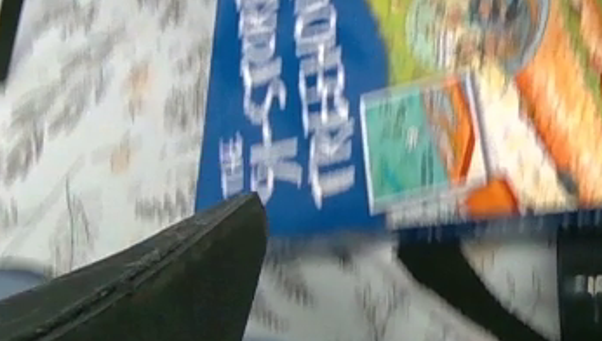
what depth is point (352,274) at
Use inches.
10.7in.
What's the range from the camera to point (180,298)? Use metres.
0.120m.
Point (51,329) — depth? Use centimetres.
9.1cm.
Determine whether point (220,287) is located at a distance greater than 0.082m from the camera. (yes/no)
Yes.
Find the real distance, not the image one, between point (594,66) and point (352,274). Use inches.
4.4in.
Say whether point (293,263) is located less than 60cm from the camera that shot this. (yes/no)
Yes.
